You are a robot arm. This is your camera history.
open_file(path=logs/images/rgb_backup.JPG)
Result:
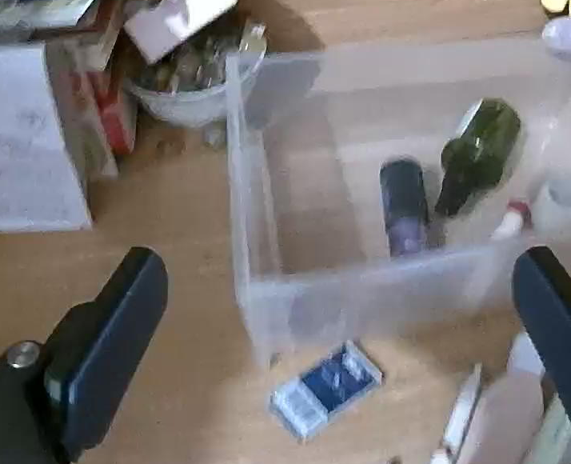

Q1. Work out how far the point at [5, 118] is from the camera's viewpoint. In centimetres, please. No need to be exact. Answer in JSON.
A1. {"value_cm": 24}

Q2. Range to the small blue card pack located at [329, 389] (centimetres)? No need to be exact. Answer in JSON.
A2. {"value_cm": 23}

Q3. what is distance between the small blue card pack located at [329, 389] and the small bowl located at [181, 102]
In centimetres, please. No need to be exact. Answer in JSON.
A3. {"value_cm": 20}

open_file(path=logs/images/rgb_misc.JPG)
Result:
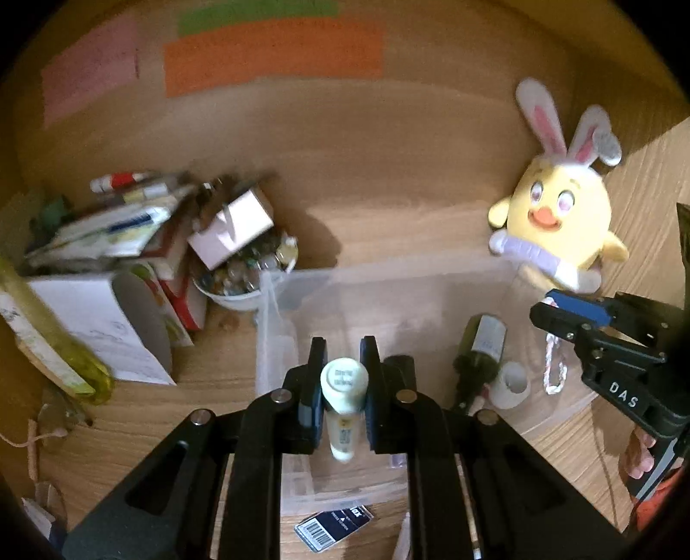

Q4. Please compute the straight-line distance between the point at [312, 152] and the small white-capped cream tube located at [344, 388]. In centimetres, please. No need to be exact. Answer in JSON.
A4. {"value_cm": 23}

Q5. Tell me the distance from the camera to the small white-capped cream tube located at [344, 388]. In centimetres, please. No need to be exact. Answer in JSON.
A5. {"value_cm": 8}

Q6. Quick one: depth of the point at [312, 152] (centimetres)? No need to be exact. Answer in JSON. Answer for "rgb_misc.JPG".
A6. {"value_cm": 25}

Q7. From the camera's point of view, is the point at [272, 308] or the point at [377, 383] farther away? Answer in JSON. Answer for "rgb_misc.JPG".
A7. {"value": "point at [272, 308]"}

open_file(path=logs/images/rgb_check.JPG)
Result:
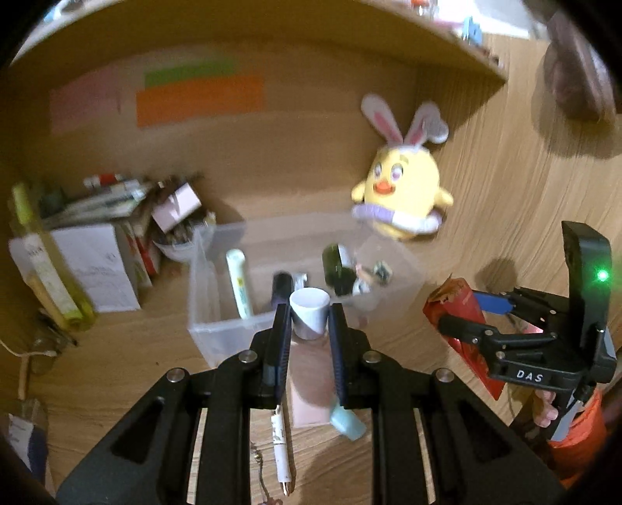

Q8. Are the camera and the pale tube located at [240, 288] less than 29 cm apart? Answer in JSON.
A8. {"value": true}

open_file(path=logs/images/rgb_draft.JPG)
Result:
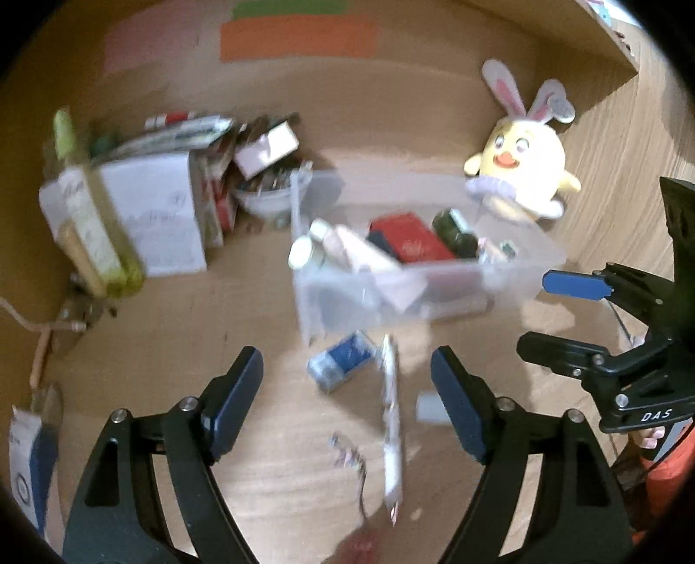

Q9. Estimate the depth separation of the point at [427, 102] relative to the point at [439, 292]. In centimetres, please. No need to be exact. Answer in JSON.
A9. {"value_cm": 13}

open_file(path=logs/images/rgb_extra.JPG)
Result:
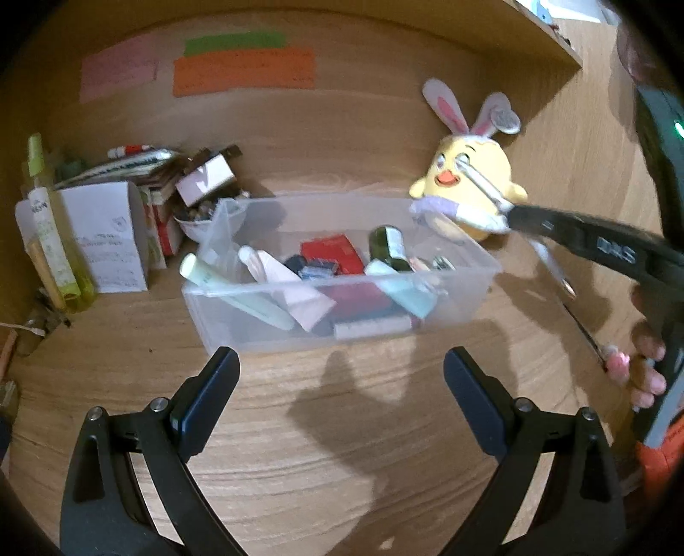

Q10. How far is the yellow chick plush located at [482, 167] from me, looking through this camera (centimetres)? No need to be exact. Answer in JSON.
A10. {"value_cm": 31}

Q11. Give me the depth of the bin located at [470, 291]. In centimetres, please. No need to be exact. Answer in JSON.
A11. {"value_cm": 22}

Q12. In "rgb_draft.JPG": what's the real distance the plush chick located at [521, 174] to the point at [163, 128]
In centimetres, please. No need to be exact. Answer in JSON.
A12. {"value_cm": 50}

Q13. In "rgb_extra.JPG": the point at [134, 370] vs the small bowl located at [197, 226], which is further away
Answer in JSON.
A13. {"value": "small bowl located at [197, 226]"}

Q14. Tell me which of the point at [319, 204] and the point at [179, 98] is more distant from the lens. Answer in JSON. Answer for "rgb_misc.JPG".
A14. {"value": "point at [319, 204]"}

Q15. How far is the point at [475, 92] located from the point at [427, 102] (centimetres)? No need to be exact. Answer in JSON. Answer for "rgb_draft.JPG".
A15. {"value_cm": 10}

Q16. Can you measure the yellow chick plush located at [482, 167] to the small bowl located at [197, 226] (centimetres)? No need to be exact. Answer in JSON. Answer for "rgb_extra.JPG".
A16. {"value_cm": 39}

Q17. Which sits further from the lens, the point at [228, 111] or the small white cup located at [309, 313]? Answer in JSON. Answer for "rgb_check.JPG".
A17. {"value": "point at [228, 111]"}

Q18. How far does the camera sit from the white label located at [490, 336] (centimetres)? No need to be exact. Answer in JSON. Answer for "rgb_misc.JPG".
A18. {"value_cm": 19}

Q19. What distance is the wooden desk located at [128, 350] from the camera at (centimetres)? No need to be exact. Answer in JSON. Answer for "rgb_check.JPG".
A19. {"value_cm": 21}

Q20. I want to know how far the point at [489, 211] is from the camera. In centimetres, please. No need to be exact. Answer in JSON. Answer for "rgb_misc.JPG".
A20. {"value_cm": 34}

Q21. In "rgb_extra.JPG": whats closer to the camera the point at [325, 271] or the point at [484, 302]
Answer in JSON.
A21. {"value": "point at [325, 271]"}

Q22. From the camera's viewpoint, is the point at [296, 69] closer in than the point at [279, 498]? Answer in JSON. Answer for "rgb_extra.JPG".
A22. {"value": false}

